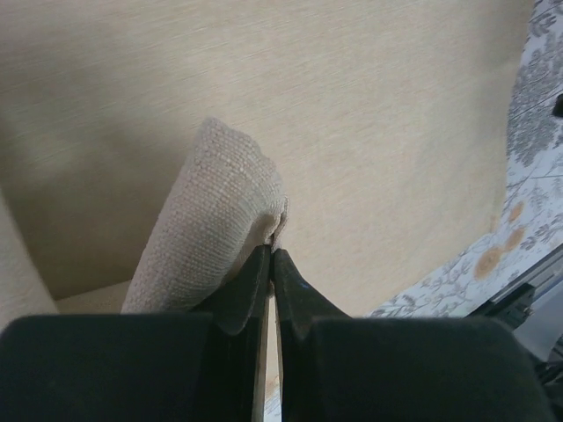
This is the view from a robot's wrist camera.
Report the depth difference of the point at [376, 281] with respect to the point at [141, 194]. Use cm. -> 11.0
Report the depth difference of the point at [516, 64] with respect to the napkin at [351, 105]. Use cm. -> 5.0
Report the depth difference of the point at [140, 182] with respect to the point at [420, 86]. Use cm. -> -5.3
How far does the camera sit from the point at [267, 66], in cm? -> 15.4
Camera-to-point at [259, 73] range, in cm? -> 15.4
